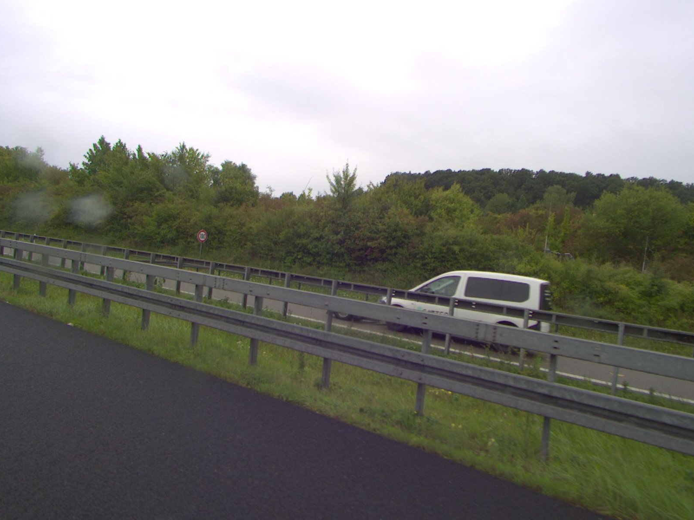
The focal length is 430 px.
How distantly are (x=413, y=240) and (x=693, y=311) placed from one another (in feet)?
40.4

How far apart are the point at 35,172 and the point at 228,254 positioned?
4722 cm

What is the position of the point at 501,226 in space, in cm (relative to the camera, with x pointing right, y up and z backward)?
(2235, 465, -6213)

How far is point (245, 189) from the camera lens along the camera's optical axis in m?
36.1

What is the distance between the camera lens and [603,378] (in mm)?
8023

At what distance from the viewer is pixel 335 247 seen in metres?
25.5

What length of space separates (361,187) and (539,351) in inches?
911

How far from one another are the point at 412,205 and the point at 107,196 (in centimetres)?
2858

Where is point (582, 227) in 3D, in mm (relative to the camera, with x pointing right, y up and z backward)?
(25824, 3394, -47009)

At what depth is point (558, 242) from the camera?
47.6 metres

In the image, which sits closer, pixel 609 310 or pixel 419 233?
pixel 609 310

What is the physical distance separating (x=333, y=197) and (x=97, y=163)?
1471 inches

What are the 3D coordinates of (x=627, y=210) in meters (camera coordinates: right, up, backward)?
(28.25, 4.77, -43.24)

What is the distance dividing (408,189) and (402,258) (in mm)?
6028

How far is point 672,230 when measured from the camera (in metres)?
41.6

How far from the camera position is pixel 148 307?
22.9 ft

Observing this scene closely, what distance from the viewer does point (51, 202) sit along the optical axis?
47.3 m

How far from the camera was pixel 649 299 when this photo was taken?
692 inches

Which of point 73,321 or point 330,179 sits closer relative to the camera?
point 73,321

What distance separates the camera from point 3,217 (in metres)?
51.8

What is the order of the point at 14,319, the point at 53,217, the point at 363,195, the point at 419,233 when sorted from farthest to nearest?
the point at 53,217 → the point at 363,195 → the point at 419,233 → the point at 14,319

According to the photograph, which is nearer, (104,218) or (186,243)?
(186,243)

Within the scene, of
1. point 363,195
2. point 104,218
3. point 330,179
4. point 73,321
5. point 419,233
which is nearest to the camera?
point 73,321
